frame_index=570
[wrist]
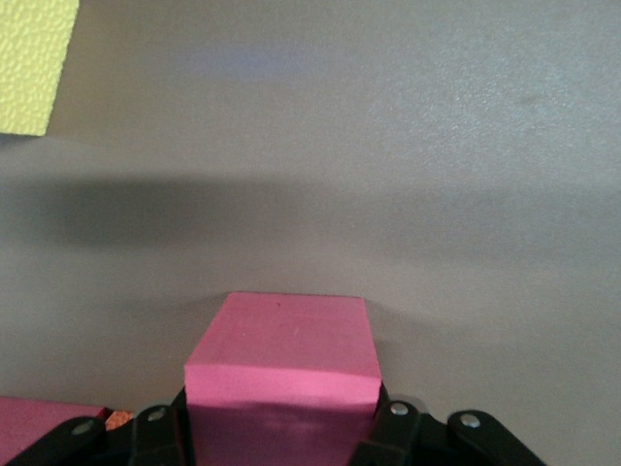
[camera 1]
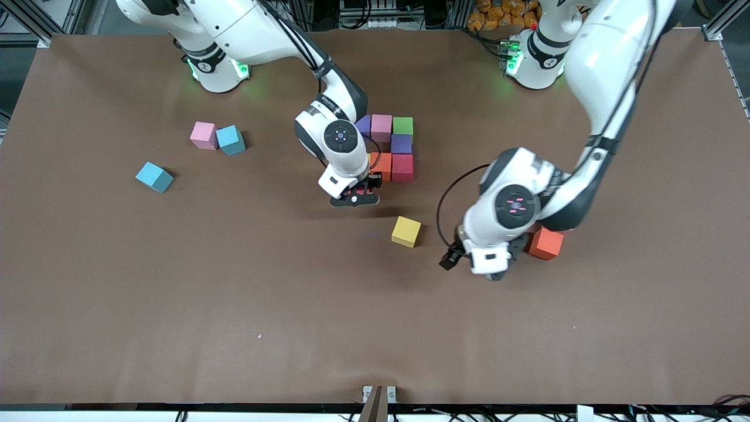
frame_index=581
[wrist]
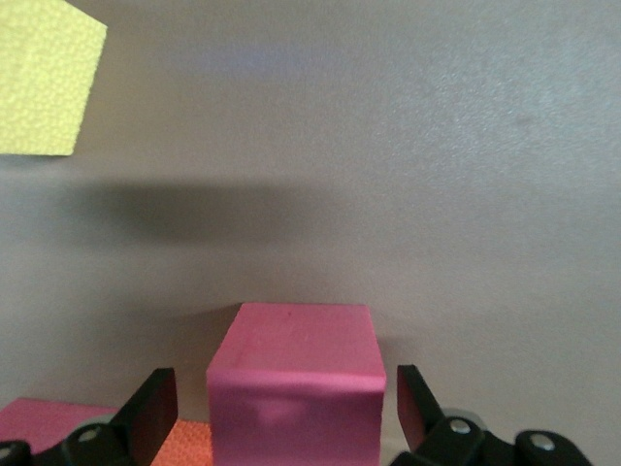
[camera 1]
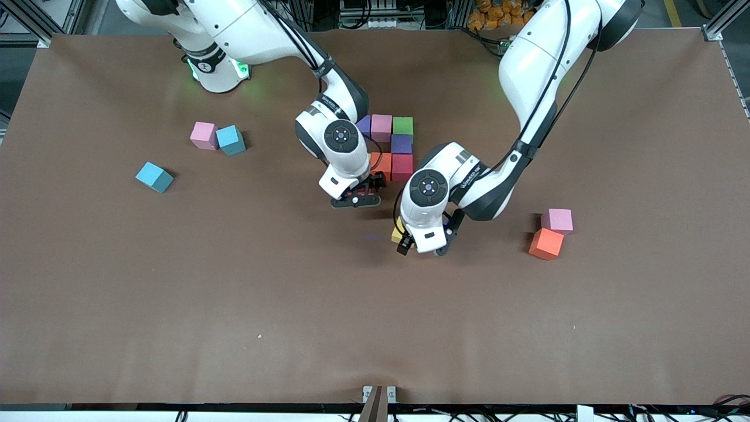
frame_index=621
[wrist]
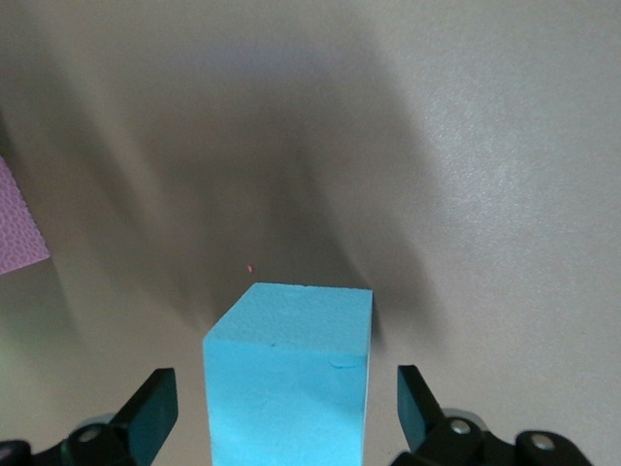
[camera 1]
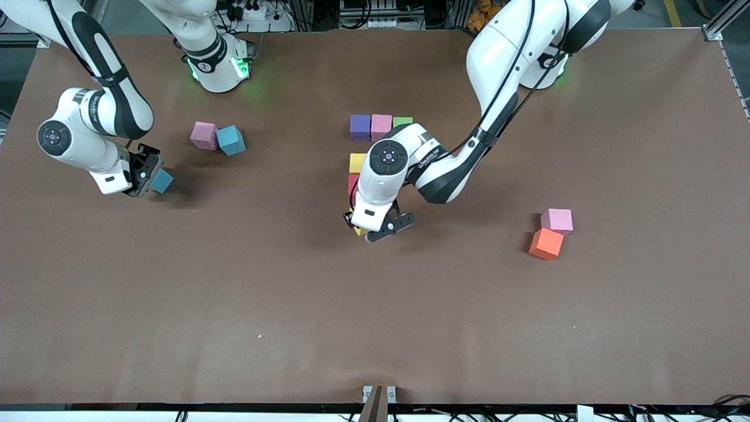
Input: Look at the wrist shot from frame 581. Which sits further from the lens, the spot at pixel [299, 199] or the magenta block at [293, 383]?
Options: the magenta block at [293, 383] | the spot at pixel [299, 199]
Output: the spot at pixel [299, 199]
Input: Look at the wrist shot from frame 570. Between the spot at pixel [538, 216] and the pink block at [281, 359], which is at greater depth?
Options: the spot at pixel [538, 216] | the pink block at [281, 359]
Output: the spot at pixel [538, 216]
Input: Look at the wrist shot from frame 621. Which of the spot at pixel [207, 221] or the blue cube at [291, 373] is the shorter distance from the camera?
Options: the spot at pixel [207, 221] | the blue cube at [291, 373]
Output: the blue cube at [291, 373]
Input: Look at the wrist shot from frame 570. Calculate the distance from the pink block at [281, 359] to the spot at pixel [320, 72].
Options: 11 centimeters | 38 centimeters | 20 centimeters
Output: 11 centimeters
